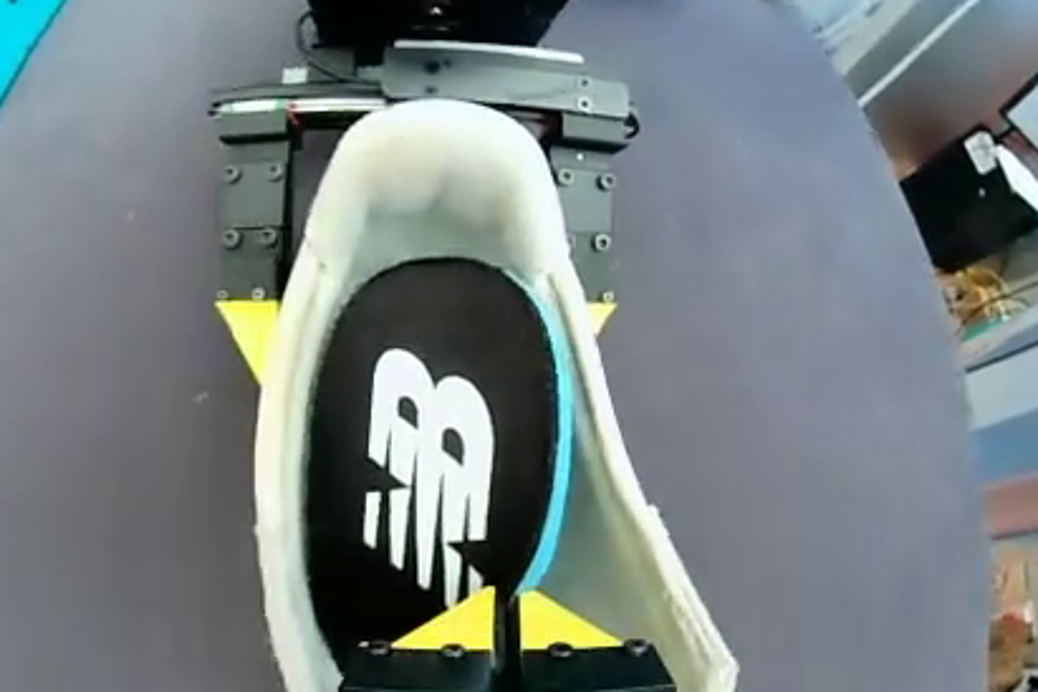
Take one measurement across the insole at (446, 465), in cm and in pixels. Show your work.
Physical span: about 5.4 cm
Edges: (309, 456), (569, 473)
Span in the image = sqrt((569 - 309)^2 + (473 - 456)^2) = 261 px
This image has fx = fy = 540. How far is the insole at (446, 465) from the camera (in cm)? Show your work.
Distance from the camera = focal length * physical span / span in the image = 540 * 5.4 / 261 = 11.2 cm
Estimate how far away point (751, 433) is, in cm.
22.5
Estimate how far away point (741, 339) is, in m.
0.237
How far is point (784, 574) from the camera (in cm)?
21.1
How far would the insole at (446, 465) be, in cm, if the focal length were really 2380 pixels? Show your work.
Distance from the camera = focal length * physical span / span in the image = 2380 * 5.4 / 261 = 49.2 cm
